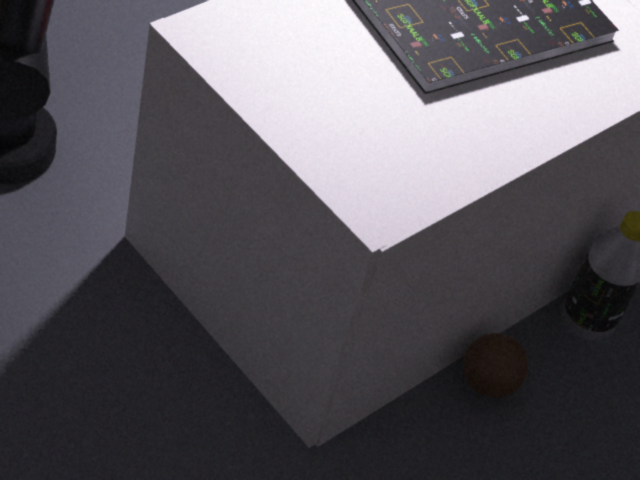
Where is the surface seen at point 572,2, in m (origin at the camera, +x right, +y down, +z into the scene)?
(0.251, -0.236, 1.437)

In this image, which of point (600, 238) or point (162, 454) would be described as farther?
point (600, 238)

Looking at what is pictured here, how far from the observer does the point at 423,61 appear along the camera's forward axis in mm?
1340

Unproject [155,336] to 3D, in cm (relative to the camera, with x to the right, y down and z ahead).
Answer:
(-16.8, 9.9, 148.1)

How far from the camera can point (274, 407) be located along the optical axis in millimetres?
1450

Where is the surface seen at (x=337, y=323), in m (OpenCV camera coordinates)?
(0.016, 0.074, 1.289)

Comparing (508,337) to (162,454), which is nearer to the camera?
(162,454)

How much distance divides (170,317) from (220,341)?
0.060m

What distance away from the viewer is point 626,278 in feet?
4.922

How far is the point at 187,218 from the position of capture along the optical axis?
142.9 centimetres

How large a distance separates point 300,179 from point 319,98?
0.103 metres

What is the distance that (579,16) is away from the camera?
4.674 feet

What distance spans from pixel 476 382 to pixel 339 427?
151 millimetres

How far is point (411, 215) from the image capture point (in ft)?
4.047

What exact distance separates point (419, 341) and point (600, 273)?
227 millimetres

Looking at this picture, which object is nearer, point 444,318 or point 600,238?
point 444,318

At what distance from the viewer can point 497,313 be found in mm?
1512

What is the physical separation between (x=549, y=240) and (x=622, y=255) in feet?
0.283

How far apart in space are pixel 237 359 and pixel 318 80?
316 mm

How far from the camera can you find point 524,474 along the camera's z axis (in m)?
1.452

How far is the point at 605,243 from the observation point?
150.2 cm
